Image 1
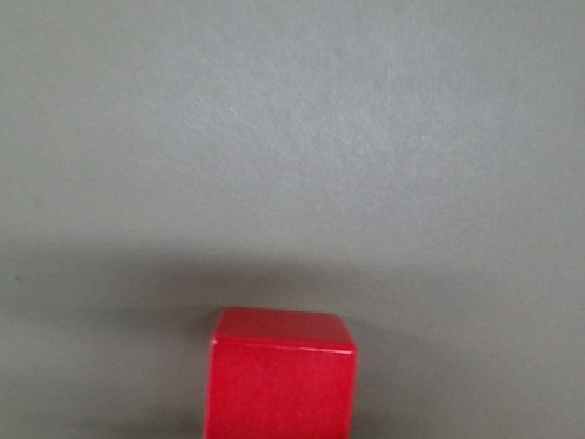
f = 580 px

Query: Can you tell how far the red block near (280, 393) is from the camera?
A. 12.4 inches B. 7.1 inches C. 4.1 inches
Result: B
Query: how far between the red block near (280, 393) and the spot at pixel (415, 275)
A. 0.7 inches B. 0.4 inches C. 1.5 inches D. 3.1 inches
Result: D
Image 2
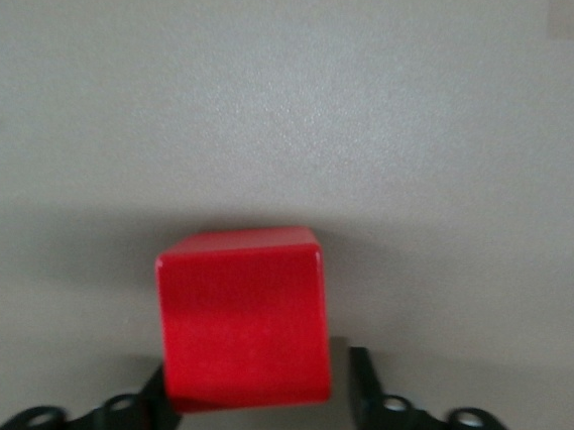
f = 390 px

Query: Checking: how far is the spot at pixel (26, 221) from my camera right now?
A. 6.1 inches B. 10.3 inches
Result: A
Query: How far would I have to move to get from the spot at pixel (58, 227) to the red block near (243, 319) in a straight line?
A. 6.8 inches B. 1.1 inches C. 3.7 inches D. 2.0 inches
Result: C
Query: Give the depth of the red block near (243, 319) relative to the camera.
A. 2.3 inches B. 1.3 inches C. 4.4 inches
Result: C
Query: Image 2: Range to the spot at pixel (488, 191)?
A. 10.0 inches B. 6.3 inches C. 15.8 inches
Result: B
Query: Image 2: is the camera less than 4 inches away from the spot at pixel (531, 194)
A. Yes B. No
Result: B
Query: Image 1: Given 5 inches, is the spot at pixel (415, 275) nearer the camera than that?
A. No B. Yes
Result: A
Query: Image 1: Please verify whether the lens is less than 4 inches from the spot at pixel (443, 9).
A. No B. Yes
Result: A
